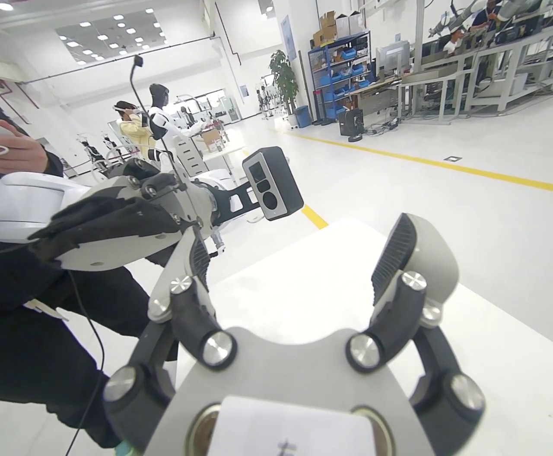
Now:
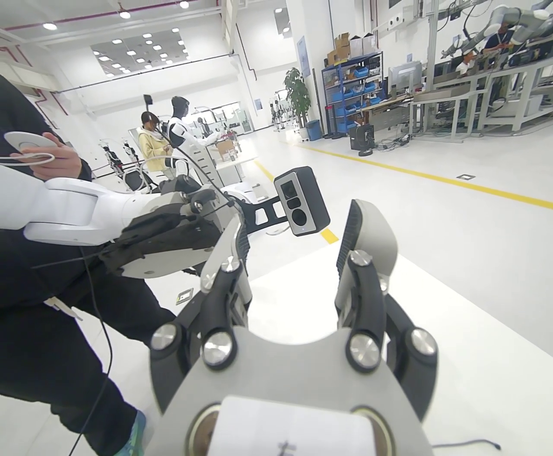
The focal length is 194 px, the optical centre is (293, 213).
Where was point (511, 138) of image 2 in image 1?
[497, 119]
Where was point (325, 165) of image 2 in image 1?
[315, 152]
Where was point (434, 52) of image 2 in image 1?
[421, 31]
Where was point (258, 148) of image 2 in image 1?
[246, 137]
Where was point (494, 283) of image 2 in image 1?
[479, 260]
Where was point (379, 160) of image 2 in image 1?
[369, 145]
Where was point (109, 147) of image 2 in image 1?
[88, 142]
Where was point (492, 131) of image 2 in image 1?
[479, 112]
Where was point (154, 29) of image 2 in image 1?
[125, 10]
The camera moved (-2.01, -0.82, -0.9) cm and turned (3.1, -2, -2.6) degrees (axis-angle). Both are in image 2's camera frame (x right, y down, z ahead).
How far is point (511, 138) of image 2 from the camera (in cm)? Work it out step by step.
In image 1: (497, 119)
Lens distortion: small
With the camera's turn undone = (497, 119) rotated by (-3.1, 2, 2.6) degrees = (511, 138)
Parallax in x = 511 - 511 = 0 px, too small to triangulate
Estimated depth ≈ 254.9 cm
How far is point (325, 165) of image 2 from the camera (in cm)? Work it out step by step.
In image 1: (315, 152)
Lens distortion: small
With the camera's turn undone = (315, 152) rotated by (-3.1, 2, 2.6) degrees = (324, 164)
Parallax in x = 324 - 325 = -1 px, too small to triangulate
Estimated depth ≈ 352.2 cm
